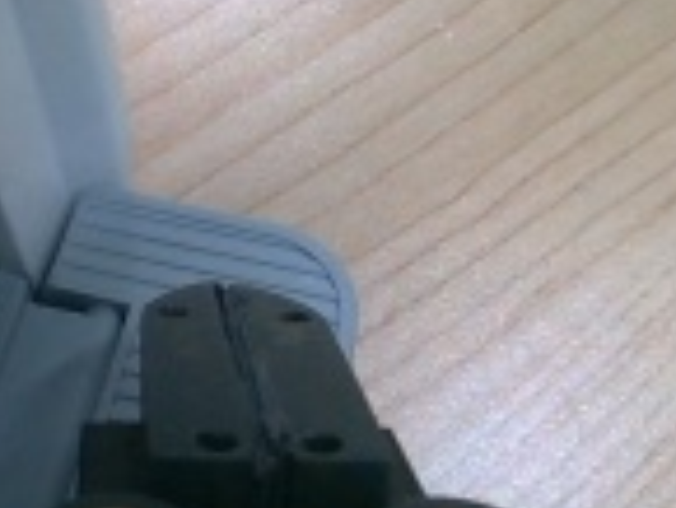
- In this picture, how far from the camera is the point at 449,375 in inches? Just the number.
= 5.2
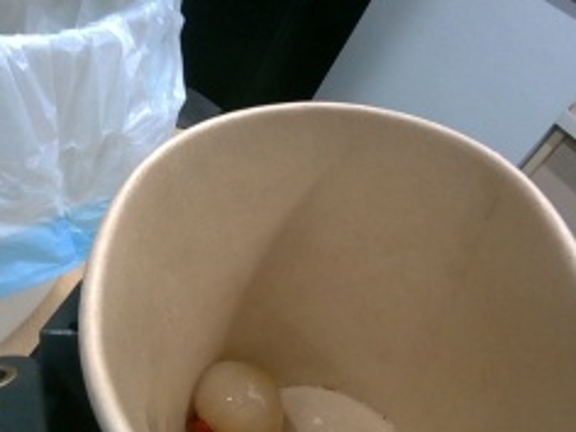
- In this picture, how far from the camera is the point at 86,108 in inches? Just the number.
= 8.8
